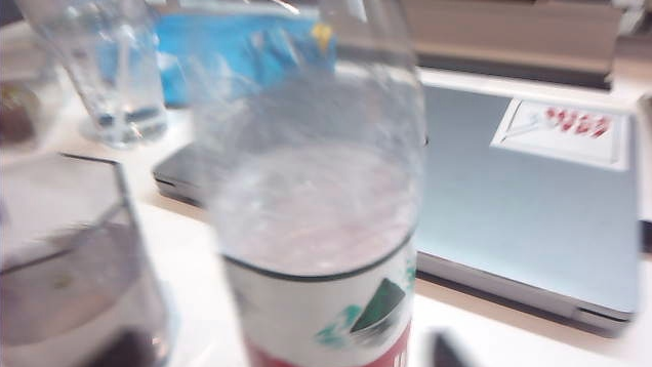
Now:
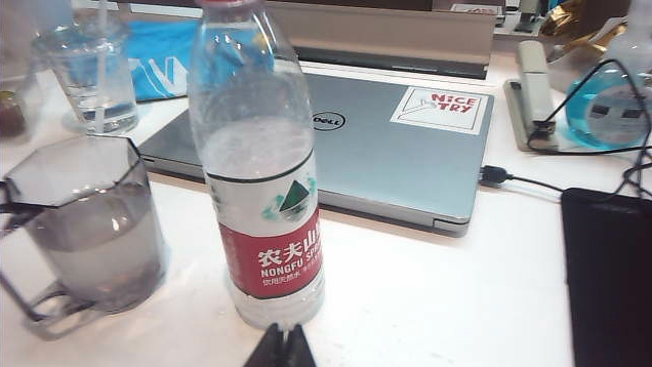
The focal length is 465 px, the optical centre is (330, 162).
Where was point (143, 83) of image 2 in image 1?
[177, 85]
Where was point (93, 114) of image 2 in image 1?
[111, 119]
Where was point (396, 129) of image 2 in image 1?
[501, 157]
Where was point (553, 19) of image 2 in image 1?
out of view
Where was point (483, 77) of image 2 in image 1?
[607, 88]
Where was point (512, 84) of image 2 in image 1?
[650, 101]
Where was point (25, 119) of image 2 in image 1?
[33, 122]
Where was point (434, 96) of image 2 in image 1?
[550, 113]
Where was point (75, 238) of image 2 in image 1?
[10, 327]
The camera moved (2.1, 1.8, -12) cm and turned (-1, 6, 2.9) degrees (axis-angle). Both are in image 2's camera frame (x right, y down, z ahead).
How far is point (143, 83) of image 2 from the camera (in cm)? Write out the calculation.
Same point in image 1: (177, 85)
Lens distortion: small
Corrected for the turn = (177, 85) rotated by (1, -6, -2.9) degrees = (116, 83)
Shift in x = 116 - 143 = -27 px
Pixels from centre = 116 - 330 = -214 px
Depth = (focal length * move right - pixels from centre * move ahead) / shift = (465 * 2.1 - (-214) * (-12)) / (-27) = (976.5 - 2568) / (-27) = -1591.5 / (-27) = 58.9 cm
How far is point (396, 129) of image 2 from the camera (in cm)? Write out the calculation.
Same point in image 1: (501, 157)
Lens distortion: small
Corrected for the turn = (501, 157) rotated by (1, -6, -2.9) degrees = (447, 142)
Shift in x = 447 - 396 = 51 px
Pixels from centre = 447 - 330 = 117 px
Depth = (focal length * move right - pixels from centre * move ahead) / shift = (465 * 2.1 - 117 * (-12)) / 51 = (976.5 - (-1404)) / 51 = 2380.5 / 51 = 46.7 cm
